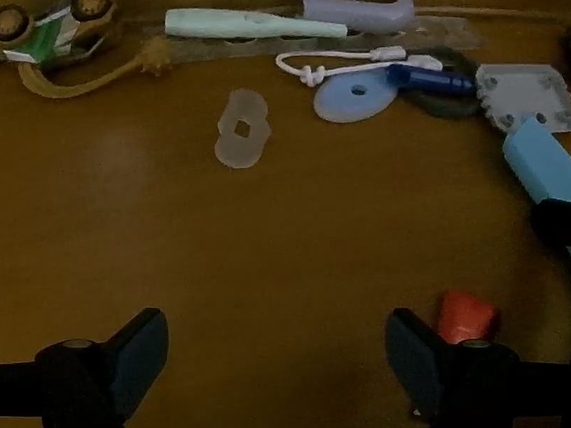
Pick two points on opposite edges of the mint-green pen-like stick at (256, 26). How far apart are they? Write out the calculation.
Real span: about 9.7 cm
Edges: (164, 21), (348, 31)
Span in the image = sqrt((348 - 164)^2 + (31 - 21)^2) = 184 px
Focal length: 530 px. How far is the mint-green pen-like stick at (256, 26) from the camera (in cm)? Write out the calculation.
Depth = focal length * real span / span in the image = 530 * 9.7 / 184 = 27.9 cm
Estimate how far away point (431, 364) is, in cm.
10.7
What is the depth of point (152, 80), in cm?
24.6
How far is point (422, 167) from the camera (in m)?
0.236
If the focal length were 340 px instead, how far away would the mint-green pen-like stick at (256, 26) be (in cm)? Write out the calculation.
Depth = focal length * real span / span in the image = 340 * 9.7 / 184 = 17.9 cm
